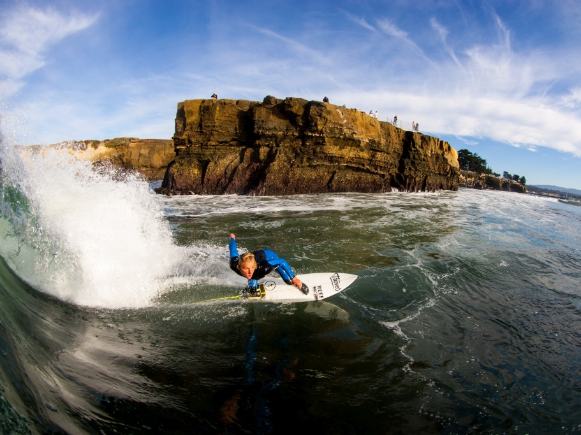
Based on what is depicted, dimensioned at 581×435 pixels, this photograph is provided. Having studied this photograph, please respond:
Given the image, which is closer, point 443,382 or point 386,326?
point 443,382

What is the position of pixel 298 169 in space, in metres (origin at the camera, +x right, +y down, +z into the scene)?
(0.64, -4.03, 24.16)

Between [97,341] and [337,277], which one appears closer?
[97,341]

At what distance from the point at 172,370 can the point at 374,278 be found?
471 cm

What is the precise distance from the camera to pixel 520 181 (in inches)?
2795

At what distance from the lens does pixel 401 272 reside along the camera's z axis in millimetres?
7109

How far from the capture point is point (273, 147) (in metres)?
23.8

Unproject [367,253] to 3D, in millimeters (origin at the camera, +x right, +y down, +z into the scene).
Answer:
(2270, 1061, 8542)

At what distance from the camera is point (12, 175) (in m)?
5.42

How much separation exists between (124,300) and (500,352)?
6.07 metres

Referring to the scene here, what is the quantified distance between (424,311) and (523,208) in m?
25.4

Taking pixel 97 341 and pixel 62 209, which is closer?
pixel 97 341

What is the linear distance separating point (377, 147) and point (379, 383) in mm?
25573

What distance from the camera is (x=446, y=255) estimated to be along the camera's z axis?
8698 millimetres

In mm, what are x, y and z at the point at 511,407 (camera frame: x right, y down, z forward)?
(2360, 2029, 3084)

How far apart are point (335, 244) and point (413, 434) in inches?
268

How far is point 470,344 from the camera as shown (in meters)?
4.26

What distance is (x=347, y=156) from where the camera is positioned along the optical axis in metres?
25.1

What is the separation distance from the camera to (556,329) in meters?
4.78

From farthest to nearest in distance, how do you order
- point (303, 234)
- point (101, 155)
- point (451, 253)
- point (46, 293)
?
point (101, 155), point (303, 234), point (451, 253), point (46, 293)

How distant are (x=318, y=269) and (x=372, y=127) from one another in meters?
22.6

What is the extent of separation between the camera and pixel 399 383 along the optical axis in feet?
11.1

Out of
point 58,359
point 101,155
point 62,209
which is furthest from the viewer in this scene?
point 101,155
